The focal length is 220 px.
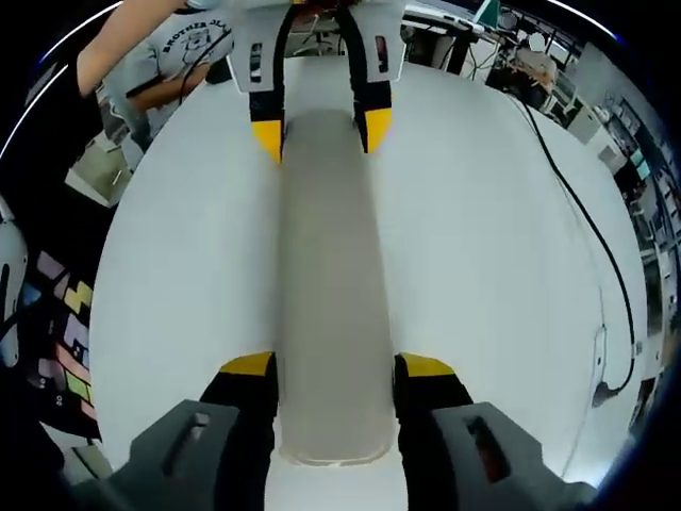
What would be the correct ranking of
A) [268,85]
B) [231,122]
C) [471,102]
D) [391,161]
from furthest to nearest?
[471,102] → [231,122] → [391,161] → [268,85]

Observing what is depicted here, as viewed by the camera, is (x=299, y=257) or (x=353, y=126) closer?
(x=299, y=257)

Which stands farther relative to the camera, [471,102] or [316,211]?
[471,102]

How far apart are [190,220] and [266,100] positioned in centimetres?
11.1

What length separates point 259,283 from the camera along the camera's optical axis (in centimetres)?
13.8

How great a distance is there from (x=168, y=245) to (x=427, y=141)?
253 millimetres

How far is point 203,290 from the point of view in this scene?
13.6cm

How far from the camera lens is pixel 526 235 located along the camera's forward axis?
0.501ft

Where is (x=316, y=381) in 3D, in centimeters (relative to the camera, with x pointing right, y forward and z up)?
(-0.9, 8.4, -5.4)

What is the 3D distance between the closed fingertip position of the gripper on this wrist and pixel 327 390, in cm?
4.8

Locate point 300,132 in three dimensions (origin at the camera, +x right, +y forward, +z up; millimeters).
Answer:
(-27, 144, 89)

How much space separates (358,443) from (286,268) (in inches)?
3.50

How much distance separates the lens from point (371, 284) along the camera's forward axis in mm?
102

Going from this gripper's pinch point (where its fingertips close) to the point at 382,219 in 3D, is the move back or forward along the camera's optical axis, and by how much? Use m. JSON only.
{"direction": "forward", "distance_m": 0.027}

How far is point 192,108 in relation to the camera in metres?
0.225

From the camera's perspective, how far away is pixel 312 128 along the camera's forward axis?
0.144 metres

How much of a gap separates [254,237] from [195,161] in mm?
123

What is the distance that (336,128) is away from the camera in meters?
0.144

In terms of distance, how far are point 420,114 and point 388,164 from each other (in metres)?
0.102

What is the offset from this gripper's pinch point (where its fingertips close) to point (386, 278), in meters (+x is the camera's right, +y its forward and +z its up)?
(0.020, 0.011, 0.041)

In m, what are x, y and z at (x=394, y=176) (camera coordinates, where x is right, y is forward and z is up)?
(0.046, 0.169, 0.063)

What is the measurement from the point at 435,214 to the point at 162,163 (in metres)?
0.286

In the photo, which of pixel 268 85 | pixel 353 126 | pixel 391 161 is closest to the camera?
pixel 268 85

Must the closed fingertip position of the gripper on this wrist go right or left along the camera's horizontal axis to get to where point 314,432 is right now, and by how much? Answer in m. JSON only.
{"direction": "left", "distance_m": 0.021}

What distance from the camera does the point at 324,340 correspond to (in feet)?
0.297

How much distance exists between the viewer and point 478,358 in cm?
11.9

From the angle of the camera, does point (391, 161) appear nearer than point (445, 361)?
No
